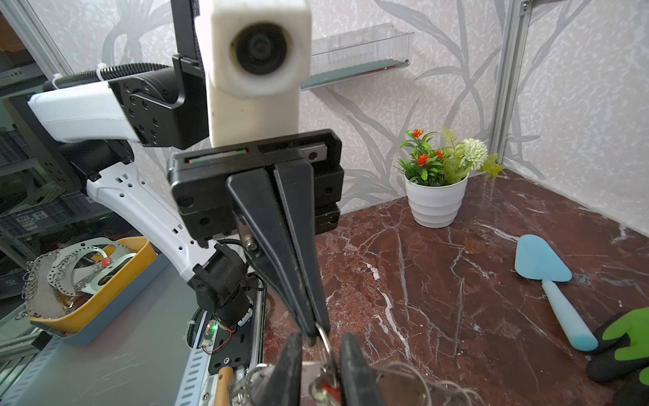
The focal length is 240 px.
### need distance point (548, 366) to point (242, 107)
A: 46 cm
B: 100 cm
A: 46 cm

### need distance point (357, 231) to point (490, 374)
A: 81 cm
B: 122 cm
C: 53 cm
D: 35 cm
D: 35 cm

### need distance point (461, 256) to point (202, 381)
A: 7 cm
B: 14 cm
C: 27 cm
D: 52 cm
D: 52 cm

